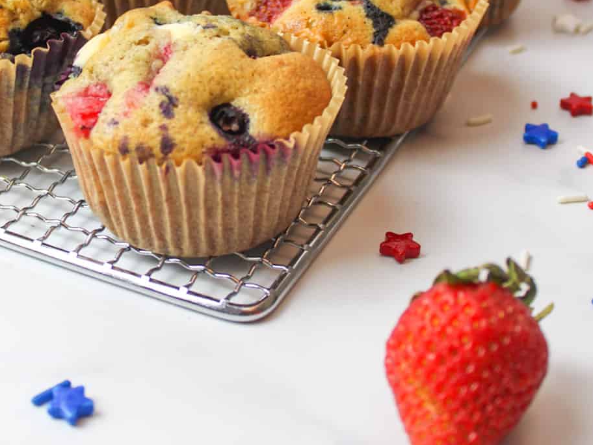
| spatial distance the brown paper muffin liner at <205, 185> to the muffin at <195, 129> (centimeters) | 1.6 |
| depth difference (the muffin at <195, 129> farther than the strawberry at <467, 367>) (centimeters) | 6.5 |
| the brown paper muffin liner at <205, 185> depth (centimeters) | 45.7 |
